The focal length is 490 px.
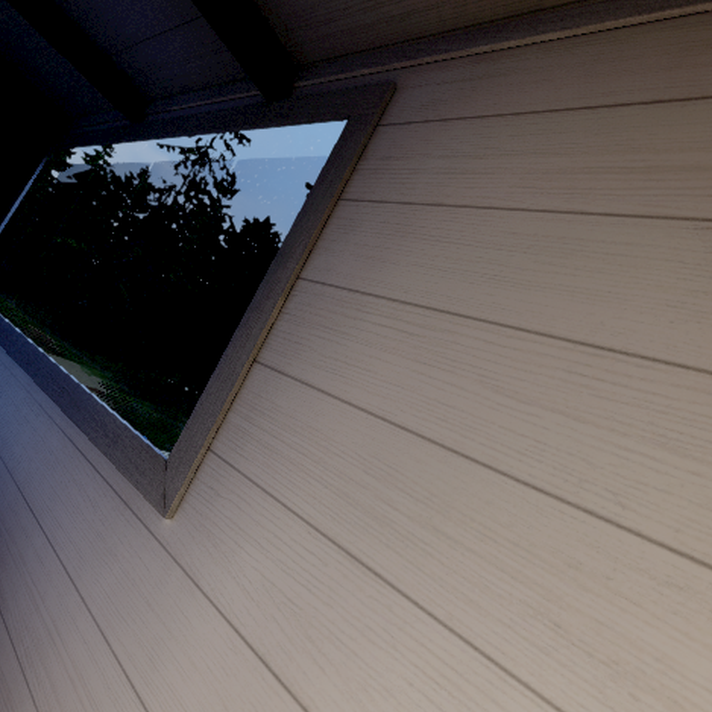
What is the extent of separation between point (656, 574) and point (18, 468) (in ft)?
5.90

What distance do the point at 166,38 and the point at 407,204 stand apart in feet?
4.58

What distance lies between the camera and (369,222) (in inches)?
42.6

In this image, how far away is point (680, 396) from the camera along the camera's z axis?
0.60 metres

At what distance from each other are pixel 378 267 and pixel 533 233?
322mm

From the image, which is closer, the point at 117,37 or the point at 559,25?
the point at 559,25

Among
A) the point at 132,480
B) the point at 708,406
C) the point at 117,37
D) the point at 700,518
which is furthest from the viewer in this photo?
the point at 117,37

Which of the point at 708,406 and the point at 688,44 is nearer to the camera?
the point at 708,406

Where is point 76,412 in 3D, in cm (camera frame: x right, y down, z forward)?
(-83, 17, 151)

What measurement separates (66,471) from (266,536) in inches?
33.5

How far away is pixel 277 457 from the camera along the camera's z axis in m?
0.97

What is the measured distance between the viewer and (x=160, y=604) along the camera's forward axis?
1005mm

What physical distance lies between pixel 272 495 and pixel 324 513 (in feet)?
0.45

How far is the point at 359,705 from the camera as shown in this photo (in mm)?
692

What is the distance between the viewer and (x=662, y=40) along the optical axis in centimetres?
81

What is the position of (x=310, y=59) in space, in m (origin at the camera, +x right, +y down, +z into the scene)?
(-0.14, -0.91, 1.49)

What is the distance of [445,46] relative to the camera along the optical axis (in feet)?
3.74

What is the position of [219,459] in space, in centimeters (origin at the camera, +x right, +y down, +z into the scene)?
(-29, 22, 107)

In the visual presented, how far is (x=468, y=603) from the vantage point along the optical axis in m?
0.66

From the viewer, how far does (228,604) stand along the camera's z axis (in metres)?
0.90

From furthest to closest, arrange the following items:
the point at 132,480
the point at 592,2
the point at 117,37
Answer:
the point at 117,37 → the point at 132,480 → the point at 592,2

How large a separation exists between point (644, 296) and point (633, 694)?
1.60 feet

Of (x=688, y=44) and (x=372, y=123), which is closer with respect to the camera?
(x=688, y=44)
